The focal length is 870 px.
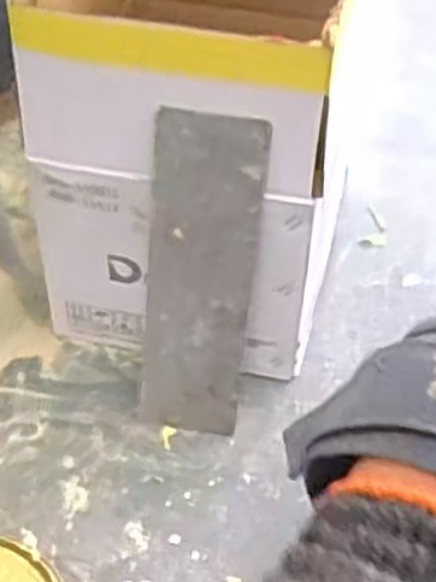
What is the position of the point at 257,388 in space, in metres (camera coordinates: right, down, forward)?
(0.043, 0.106, 0.937)

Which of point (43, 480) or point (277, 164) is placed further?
point (43, 480)

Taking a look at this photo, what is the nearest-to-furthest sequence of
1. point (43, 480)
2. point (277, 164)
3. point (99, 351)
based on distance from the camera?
point (277, 164), point (43, 480), point (99, 351)

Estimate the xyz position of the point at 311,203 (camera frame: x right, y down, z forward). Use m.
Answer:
(0.081, -0.075, 0.765)

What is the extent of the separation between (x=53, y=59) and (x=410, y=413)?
1.967ft

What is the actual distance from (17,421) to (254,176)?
352mm

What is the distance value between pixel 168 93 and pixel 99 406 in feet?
1.093

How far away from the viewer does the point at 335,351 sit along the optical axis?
95.1 cm

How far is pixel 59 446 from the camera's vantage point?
85.4 cm

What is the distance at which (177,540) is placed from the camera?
0.766 m

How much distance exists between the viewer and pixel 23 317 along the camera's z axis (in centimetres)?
100.2

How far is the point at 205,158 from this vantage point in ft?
2.489

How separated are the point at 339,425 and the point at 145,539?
571 millimetres

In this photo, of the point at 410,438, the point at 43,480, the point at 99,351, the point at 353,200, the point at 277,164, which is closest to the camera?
the point at 410,438

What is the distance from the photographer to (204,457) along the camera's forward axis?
2.741 ft

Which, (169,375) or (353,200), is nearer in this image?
(169,375)

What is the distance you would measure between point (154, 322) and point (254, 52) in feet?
0.891

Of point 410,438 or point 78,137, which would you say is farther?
point 78,137

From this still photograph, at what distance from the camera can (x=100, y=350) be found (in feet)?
3.114

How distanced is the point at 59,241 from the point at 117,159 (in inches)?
5.37

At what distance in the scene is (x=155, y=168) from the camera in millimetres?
772

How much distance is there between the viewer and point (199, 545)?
76.4cm

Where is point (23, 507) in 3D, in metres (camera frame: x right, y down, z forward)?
(-0.183, 0.204, 0.801)
